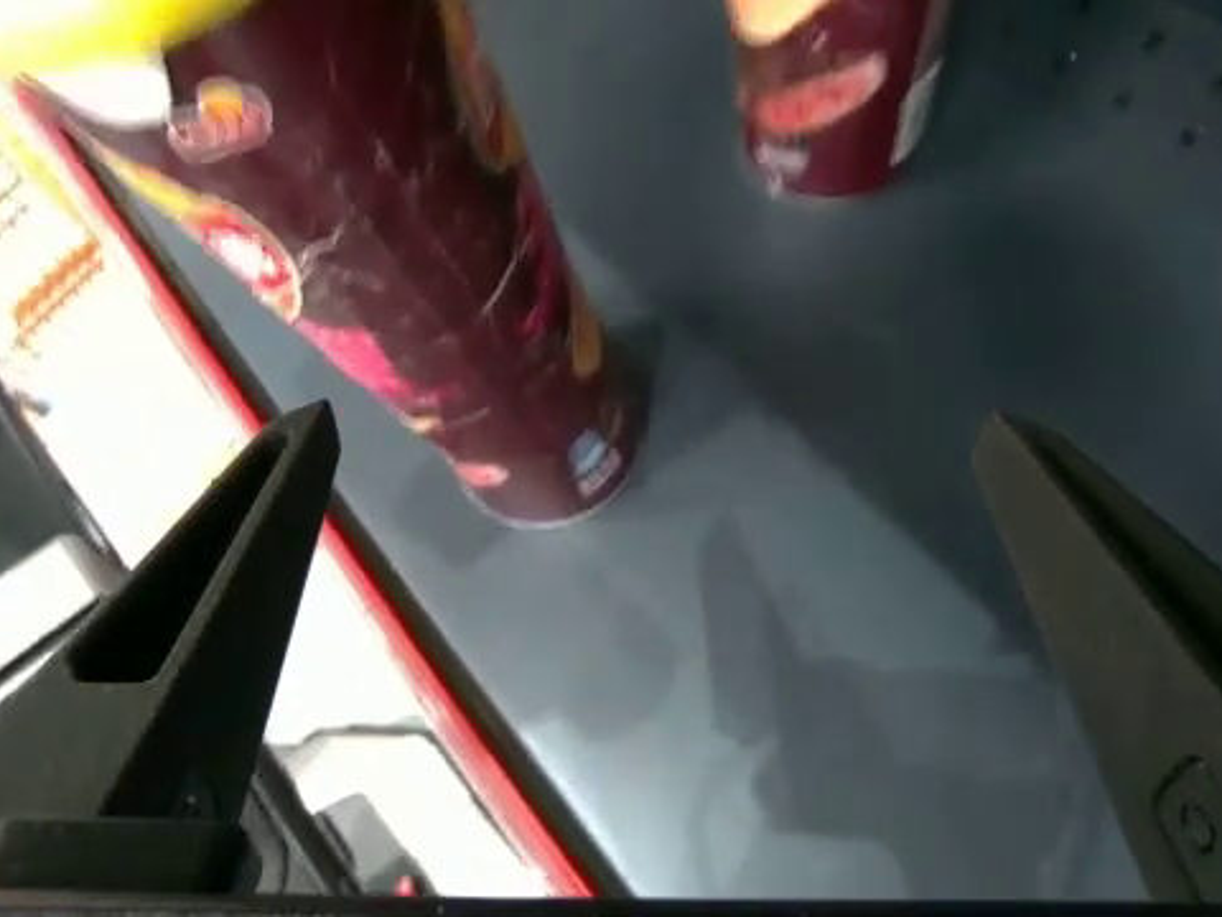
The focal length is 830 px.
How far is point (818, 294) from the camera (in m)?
0.298
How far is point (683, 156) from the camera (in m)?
0.336
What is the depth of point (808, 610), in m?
0.260
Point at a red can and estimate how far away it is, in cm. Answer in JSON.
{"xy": [838, 54], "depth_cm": 23.9}
